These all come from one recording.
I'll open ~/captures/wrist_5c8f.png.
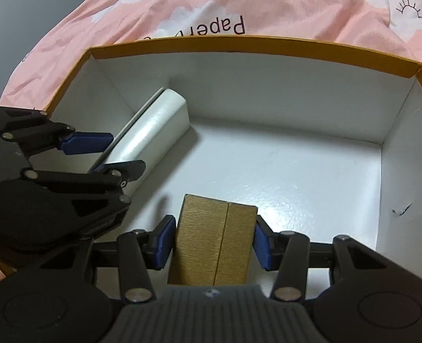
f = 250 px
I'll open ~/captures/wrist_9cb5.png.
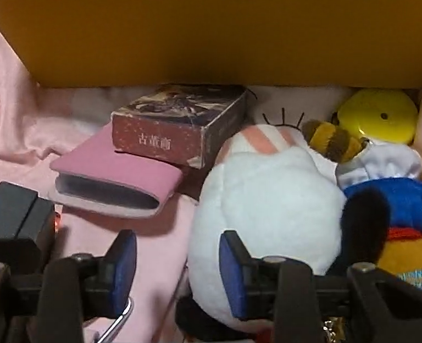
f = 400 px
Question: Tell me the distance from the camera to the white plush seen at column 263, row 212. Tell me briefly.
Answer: 17.3 centimeters, roughly.

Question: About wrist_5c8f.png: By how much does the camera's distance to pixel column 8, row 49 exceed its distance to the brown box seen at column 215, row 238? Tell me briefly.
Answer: Roughly 80.0 centimeters.

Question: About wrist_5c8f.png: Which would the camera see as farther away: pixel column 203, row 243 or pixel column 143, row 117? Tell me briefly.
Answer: Pixel column 143, row 117.

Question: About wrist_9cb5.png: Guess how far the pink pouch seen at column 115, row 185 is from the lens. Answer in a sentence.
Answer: It's roughly 22.4 centimeters from the lens.

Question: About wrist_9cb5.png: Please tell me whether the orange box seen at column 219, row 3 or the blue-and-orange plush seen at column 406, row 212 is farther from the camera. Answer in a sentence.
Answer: The orange box is farther.

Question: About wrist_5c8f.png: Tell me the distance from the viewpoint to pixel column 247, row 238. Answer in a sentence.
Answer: I'd say 13.2 centimeters.

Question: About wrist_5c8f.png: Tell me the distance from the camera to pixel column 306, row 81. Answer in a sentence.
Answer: Its depth is about 18.0 centimeters.

